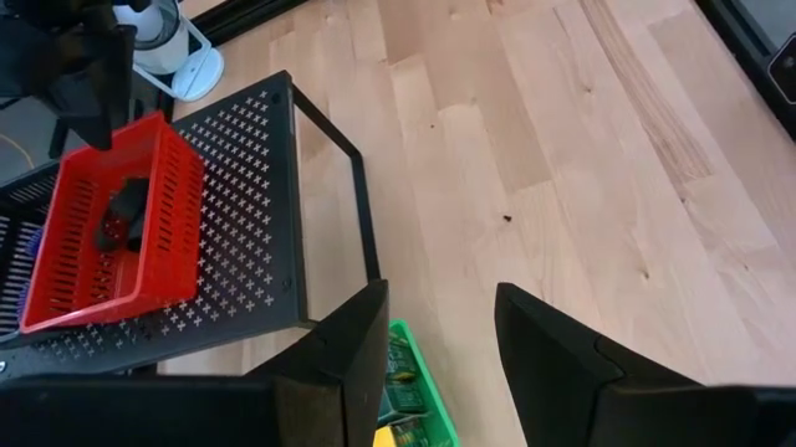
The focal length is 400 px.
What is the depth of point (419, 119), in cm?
47.9
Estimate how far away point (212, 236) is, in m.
0.302
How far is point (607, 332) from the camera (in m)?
0.333
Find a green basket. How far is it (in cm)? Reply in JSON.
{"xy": [438, 414], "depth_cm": 31.7}
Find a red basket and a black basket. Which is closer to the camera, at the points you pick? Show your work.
Red basket: pixel (95, 286), depth ≈ 31.0 cm
Black basket: pixel (26, 193), depth ≈ 36.2 cm
Depths: 31.0 < 36.2
Closer: red basket
